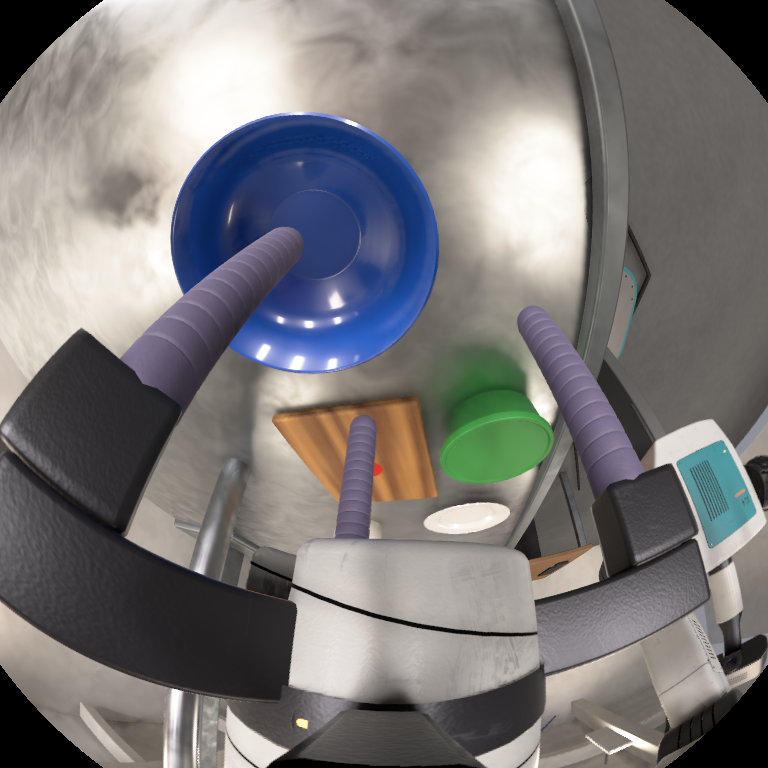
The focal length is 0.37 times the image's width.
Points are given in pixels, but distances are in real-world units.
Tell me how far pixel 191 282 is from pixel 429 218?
160 mm

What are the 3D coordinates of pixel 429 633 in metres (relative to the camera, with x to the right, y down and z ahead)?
(0.006, 0.033, 0.028)

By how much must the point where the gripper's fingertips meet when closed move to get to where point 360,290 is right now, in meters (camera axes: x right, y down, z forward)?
(-0.024, -0.046, 0.070)

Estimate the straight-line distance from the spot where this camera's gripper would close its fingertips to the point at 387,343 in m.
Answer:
0.045

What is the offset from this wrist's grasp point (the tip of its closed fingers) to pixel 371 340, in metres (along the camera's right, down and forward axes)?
(-0.015, -0.005, 0.057)

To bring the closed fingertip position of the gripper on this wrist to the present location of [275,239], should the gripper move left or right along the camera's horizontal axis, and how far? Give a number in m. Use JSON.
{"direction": "left", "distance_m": 0.043}

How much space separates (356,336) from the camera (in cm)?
20.6

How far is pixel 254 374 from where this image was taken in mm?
295

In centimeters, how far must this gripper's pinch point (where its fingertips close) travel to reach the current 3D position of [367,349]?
5.8

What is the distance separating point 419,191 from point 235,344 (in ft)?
0.524

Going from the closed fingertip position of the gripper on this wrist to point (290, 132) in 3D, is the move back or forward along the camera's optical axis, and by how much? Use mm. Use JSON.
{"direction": "back", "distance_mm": 31}

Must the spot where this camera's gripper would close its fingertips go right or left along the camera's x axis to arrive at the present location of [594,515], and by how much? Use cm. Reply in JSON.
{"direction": "right", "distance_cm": 5.4}

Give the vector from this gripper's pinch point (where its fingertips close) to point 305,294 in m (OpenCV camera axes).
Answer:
(-0.069, -0.047, 0.077)

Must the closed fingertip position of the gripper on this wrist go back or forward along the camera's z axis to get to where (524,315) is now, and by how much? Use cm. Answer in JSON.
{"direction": "back", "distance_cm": 2.3}

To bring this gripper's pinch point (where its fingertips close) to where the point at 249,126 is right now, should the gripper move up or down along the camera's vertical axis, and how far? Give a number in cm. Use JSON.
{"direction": "up", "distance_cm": 10.5}

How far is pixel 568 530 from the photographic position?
3.346m

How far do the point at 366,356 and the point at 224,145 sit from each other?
161 mm

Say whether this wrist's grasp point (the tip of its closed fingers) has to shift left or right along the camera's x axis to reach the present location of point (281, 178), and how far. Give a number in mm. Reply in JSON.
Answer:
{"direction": "left", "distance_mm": 76}

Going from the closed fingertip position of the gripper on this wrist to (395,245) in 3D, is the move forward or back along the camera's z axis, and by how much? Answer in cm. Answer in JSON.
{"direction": "forward", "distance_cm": 4.2}

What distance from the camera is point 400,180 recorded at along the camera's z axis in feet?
0.419
